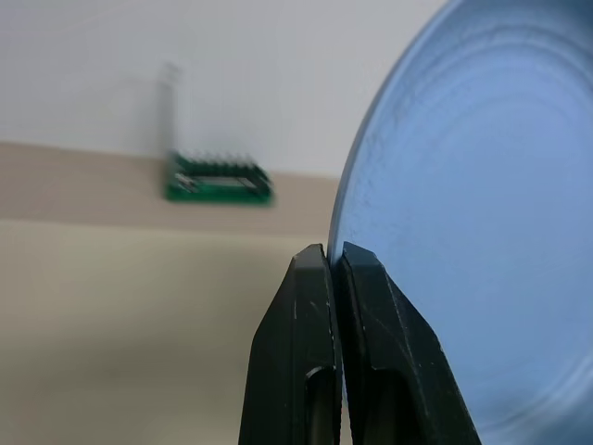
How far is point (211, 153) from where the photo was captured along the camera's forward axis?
570 millimetres

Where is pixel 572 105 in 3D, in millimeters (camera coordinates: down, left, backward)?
(-49, -113, -148)

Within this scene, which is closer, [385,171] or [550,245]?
[385,171]

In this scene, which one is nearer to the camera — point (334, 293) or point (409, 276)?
point (334, 293)

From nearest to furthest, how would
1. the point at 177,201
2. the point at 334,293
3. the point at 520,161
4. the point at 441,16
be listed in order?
the point at 334,293 → the point at 441,16 → the point at 520,161 → the point at 177,201

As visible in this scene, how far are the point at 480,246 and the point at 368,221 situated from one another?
0.175 feet

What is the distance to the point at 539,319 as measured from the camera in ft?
0.515

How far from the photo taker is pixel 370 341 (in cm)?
6.4

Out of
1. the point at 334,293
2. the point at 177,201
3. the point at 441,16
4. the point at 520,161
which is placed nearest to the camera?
the point at 334,293

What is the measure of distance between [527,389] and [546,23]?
0.150 meters

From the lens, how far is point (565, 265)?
158 millimetres

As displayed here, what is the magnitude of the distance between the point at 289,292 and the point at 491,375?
122mm

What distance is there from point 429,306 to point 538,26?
0.366 feet

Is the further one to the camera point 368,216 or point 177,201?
point 177,201

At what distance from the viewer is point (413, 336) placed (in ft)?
0.214

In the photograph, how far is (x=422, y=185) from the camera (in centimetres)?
12.4

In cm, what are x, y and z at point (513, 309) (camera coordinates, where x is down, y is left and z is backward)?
(3.5, -9.0, -15.0)

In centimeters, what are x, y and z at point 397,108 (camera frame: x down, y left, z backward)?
(-3.6, -3.2, -11.5)

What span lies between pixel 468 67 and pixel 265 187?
41.2 centimetres

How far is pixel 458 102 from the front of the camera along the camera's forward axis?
12.8 centimetres

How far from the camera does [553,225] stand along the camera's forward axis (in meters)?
0.152

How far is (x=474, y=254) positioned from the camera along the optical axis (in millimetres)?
136

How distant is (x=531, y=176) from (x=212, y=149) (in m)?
0.489
